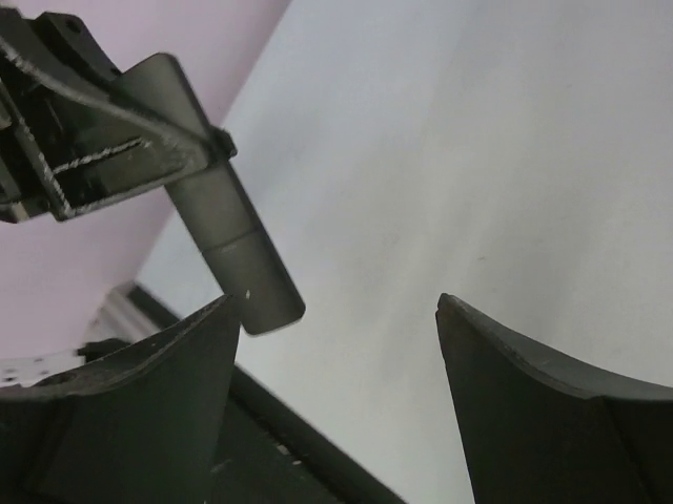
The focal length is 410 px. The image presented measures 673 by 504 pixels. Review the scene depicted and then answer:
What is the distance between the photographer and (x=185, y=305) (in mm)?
654

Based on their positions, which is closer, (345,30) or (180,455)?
(180,455)

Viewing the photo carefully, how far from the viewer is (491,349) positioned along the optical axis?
0.094 meters

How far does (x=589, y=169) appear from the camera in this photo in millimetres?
402

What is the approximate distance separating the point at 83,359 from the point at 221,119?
21.67 inches

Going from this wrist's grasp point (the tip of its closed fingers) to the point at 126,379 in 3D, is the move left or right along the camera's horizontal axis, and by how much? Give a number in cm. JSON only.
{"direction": "left", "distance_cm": 3.8}

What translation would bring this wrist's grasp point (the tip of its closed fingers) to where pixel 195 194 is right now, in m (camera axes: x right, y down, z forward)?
(-0.073, -0.048, 0.060)

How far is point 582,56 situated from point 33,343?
942 mm

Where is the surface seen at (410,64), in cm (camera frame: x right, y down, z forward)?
(9.8, -26.8, 57.4)

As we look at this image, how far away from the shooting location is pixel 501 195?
1.448 ft

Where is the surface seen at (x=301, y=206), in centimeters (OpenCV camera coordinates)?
(-5.8, -7.0, 59.4)

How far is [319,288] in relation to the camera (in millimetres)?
526

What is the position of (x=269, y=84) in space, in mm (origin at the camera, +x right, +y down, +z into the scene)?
(-130, -310, 744)

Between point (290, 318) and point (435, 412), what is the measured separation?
0.243m

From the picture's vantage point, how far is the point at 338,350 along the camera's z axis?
0.482 metres

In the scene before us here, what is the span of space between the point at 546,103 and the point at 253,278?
1.306ft

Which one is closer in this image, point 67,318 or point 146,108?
point 146,108

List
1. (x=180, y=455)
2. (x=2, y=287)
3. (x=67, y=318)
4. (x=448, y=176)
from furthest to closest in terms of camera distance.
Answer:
1. (x=67, y=318)
2. (x=2, y=287)
3. (x=448, y=176)
4. (x=180, y=455)

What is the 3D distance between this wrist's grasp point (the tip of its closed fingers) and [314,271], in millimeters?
392

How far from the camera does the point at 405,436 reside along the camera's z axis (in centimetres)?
40.8

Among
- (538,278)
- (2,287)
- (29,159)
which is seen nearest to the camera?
(29,159)

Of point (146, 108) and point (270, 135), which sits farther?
point (270, 135)

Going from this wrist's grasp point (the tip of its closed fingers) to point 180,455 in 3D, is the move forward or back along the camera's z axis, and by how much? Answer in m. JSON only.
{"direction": "back", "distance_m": 0.055}

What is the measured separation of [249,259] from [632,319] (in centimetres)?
32.3

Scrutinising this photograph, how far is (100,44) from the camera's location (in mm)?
649

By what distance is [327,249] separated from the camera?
0.542 metres

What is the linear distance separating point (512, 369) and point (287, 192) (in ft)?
1.840
